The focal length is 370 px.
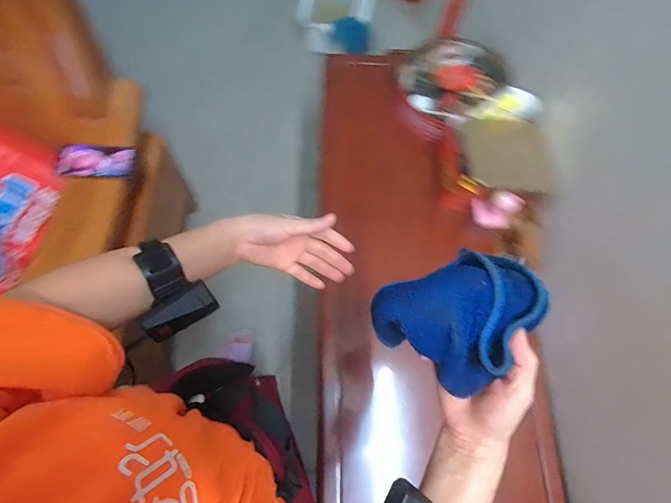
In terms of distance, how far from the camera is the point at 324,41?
156.5 cm

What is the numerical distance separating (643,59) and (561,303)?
42.4cm

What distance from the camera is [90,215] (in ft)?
2.792

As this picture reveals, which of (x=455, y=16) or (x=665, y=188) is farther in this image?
(x=455, y=16)

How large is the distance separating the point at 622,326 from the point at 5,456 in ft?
2.345

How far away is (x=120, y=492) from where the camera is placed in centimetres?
17.7

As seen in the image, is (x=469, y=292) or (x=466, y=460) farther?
(x=466, y=460)

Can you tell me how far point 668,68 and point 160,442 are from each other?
2.597 feet

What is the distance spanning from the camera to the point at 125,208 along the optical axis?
2.987ft

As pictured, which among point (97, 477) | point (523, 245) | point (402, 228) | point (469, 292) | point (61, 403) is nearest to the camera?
point (97, 477)

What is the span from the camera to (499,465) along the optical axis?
31.5 centimetres

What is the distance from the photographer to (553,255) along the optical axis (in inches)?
28.15

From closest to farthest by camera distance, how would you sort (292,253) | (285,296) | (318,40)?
(292,253) < (285,296) < (318,40)

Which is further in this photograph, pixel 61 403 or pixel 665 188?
pixel 665 188

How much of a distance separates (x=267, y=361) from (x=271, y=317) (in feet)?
0.480

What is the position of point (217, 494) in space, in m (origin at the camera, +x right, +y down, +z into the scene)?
(-0.072, 0.148, 0.225)

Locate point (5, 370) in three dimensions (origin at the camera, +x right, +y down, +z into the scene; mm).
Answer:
(-190, 68, 213)

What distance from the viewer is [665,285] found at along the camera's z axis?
0.529 meters

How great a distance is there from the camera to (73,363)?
25.1 cm

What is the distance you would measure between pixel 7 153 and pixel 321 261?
0.884 meters

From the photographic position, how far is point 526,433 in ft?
2.427

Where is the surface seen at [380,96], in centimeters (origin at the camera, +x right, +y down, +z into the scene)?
(11.2, -38.5, 91.6)

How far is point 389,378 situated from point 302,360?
125.6cm
